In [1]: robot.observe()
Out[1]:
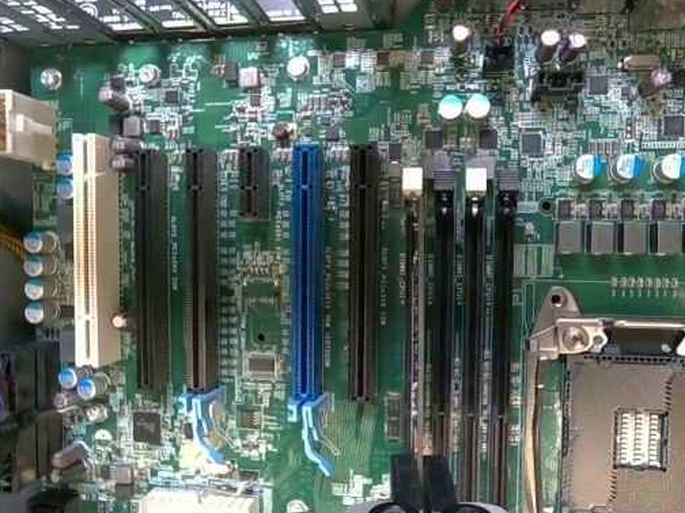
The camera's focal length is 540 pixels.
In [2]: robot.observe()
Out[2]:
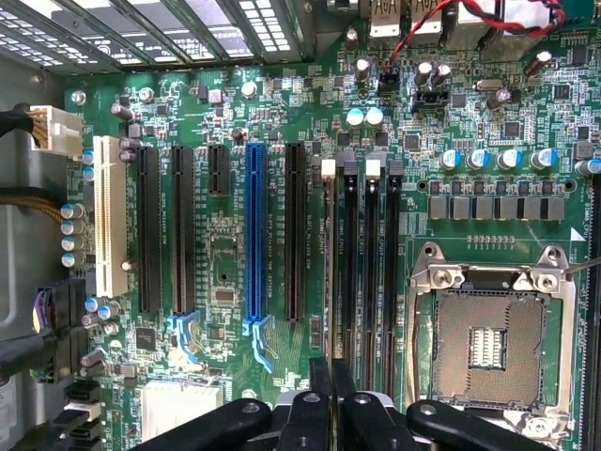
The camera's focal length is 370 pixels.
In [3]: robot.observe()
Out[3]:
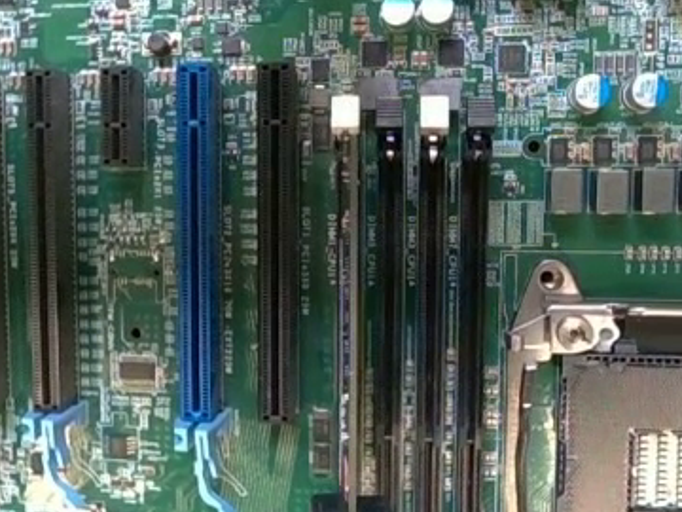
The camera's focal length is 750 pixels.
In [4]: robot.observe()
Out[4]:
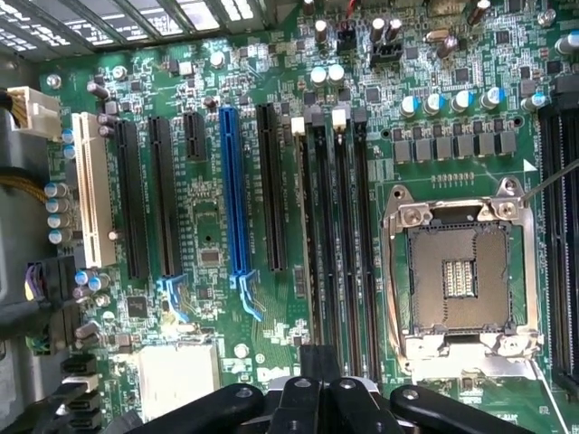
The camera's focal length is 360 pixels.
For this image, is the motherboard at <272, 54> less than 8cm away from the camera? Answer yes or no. No.
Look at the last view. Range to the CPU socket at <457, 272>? 18.8cm.
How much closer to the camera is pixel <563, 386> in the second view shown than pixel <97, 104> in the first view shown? 3.9cm.
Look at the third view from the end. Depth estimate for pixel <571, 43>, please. 16.9cm.
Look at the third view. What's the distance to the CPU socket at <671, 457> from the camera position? 18.9cm.
